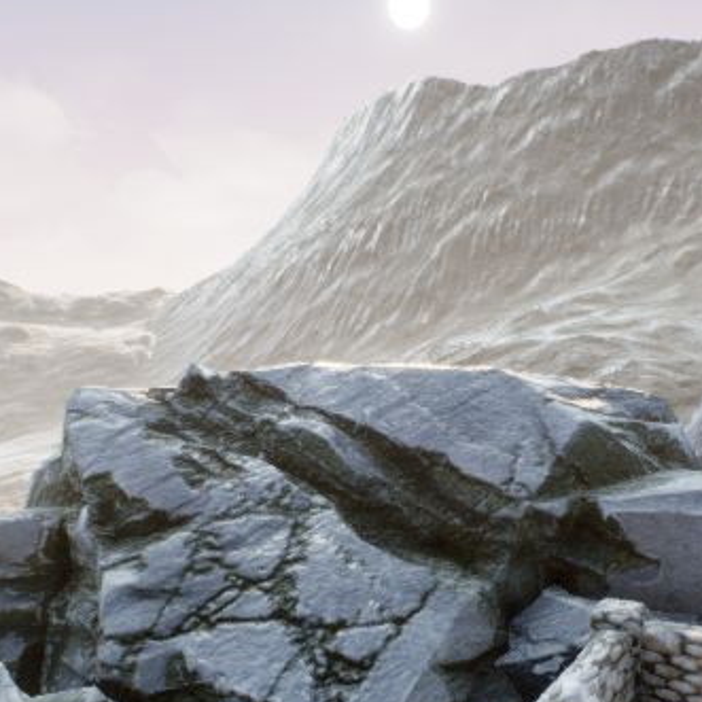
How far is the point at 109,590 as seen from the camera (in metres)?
11.4

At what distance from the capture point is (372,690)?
8.92m

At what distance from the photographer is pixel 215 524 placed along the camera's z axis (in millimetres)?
12372

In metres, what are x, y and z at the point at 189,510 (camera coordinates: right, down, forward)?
(-2.98, 3.04, 12.77)

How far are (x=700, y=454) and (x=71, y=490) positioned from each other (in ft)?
51.5

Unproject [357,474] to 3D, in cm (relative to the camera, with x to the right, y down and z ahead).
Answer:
(15, 250, 1338)

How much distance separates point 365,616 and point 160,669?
10.5ft

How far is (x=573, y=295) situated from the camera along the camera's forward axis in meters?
60.7

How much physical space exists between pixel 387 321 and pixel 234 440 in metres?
65.7

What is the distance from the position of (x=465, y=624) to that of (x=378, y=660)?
1.54 m

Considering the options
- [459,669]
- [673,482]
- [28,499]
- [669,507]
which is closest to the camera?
[459,669]

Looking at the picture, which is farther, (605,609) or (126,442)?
(126,442)

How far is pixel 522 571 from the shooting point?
37.4 ft

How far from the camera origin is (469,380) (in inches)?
593

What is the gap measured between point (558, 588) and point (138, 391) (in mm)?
10597

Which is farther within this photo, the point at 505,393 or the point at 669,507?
the point at 505,393

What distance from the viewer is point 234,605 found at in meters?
10.6

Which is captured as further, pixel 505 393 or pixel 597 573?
pixel 505 393

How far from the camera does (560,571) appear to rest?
11812mm

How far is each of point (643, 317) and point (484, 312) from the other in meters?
25.2

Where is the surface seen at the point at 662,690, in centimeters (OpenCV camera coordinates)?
(447, 486, 873)

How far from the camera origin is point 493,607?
10.7m

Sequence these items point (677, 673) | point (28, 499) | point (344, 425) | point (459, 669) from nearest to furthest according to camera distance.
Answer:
point (677, 673)
point (459, 669)
point (344, 425)
point (28, 499)
